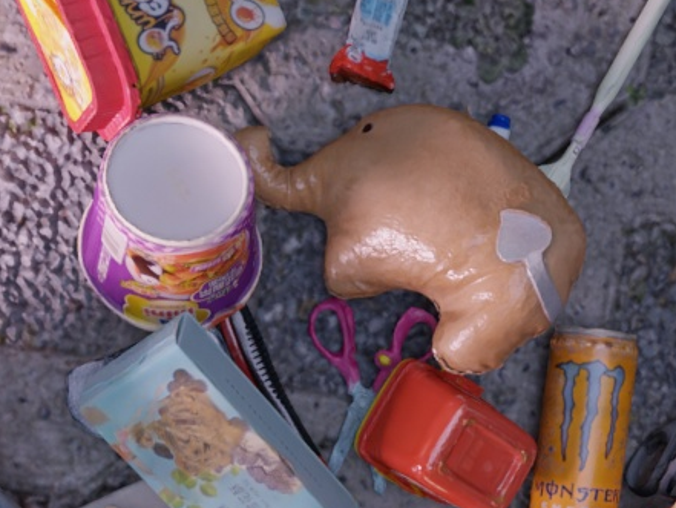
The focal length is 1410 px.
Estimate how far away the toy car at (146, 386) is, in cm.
86.1
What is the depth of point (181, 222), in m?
0.764
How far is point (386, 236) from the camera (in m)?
0.826
